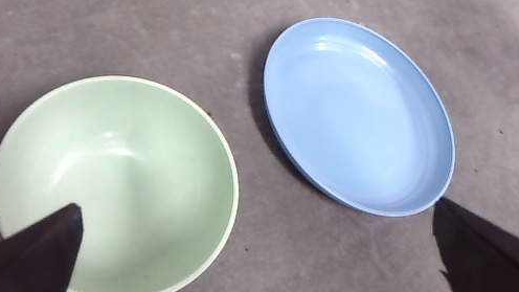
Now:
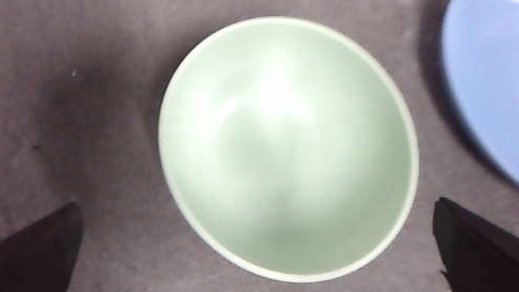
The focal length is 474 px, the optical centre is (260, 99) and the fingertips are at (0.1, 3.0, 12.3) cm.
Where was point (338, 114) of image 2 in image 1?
[174, 156]
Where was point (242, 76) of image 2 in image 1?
[79, 132]
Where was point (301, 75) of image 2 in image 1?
[139, 125]
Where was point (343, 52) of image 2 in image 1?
[173, 101]
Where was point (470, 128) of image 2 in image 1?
[291, 156]
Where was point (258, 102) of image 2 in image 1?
[99, 153]
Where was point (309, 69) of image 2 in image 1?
[145, 119]
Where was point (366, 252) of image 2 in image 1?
[196, 268]
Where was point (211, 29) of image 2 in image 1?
[46, 92]
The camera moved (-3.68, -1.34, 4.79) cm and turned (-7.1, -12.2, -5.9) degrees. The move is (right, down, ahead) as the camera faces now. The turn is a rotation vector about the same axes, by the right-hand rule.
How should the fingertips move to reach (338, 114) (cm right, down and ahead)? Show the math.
Same point in image 1: (174, 156)
Lens distortion: small
With the camera's turn undone = (174, 156) rotated by (7.1, 12.2, 5.9) degrees = (274, 93)
Disparity in x = 274 - 338 = -64 px
Pixels from centre = 274 - 260 = 14 px
Depth = (focal length * move right - pixels from centre * move ahead) / disparity = (474 * (-3.68) - 14 * 4.79) / (-64) = (-1744.32 - 67.06) / (-64) = -1811.38 / (-64) = 28.3 cm
Right of the camera = (x - centre x) * depth / focal length = (338 - 260) * 28.3 / 474 = 4.7 cm
Down from the camera = (y - centre y) * depth / focal length = (114 - 99) * 28.3 / 474 = 0.9 cm
From the fingertips = (right, down, depth) - fingertips = (4.7, 0.9, 28.3) - (0.1, 3.0, 12.3) = (4.6, -2.1, 16.0) cm
Between the fingers? no
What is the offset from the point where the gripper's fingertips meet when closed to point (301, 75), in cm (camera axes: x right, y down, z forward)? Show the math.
Same point in image 1: (139, 125)
Lens distortion: small
With the camera's turn undone = (139, 125) rotated by (7.1, 12.2, 5.9) degrees = (243, 59)
Disparity in x = 243 - 301 = -58 px
Pixels from centre = 243 - 260 = -17 px
Depth = (focal length * move right - pixels from centre * move ahead) / disparity = (474 * (-3.68) - (-17) * 4.79) / (-58) = (-1744.32 - (-81.43)) / (-58) = -1662.89 / (-58) = 28.7 cm
Right of the camera = (x - centre x) * depth / focal length = (301 - 260) * 28.7 / 474 = 2.5 cm
Down from the camera = (y - centre y) * depth / focal length = (75 - 99) * 28.7 / 474 = -1.5 cm
From the fingertips = (right, down, depth) - fingertips = (2.5, -1.5, 28.7) - (0.1, 3.0, 12.3) = (2.4, -4.5, 16.4) cm
Between the fingers? no
